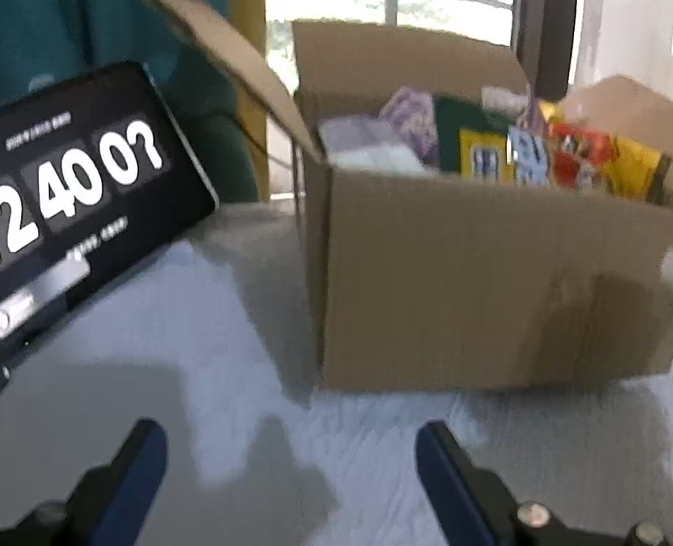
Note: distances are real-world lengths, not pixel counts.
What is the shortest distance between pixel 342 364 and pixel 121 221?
220mm

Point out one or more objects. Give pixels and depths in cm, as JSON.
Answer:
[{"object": "tablet", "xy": [59, 216], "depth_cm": 27.4}, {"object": "box", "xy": [490, 287], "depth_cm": 20.9}]

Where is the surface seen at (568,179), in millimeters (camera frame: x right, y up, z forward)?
(161, 67, 267)

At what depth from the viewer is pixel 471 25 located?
70.91 inches

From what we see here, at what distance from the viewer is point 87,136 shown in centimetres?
29.7

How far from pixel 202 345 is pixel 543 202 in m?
0.219

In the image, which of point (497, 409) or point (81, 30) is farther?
point (81, 30)

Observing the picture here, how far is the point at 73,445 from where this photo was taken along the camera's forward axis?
0.192 metres

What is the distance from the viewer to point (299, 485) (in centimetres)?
19.6

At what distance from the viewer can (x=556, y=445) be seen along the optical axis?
0.735 ft

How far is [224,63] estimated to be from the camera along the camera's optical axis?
167mm

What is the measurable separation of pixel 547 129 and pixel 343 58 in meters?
0.206

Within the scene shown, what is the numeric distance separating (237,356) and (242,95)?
288 millimetres

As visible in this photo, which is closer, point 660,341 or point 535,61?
point 660,341

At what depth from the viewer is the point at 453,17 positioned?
5.775 feet

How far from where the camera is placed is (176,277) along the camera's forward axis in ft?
1.074

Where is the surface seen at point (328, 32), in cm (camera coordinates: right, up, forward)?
(-0.2, 25.5, 41.1)

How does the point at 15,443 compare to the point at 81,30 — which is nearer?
the point at 15,443
